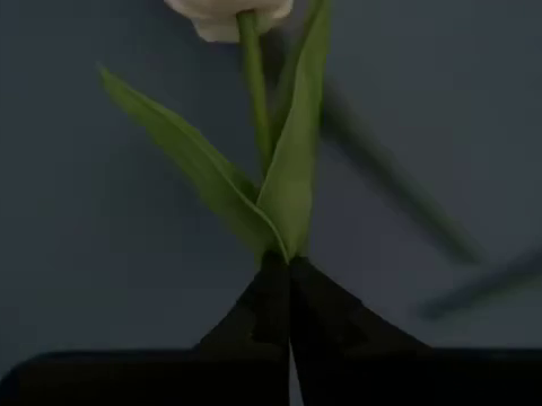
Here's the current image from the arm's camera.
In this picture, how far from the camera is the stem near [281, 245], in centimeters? The camera is 10.3 centimeters from the stem near [281, 245].
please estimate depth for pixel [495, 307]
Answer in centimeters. 18.6 centimeters or so.
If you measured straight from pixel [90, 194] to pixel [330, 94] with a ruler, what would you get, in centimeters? 10.2 centimeters or so.
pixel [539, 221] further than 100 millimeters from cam Yes
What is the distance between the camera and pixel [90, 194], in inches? Close to 5.5 inches.
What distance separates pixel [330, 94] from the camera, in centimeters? Roughly 14.8 centimeters from the viewpoint.
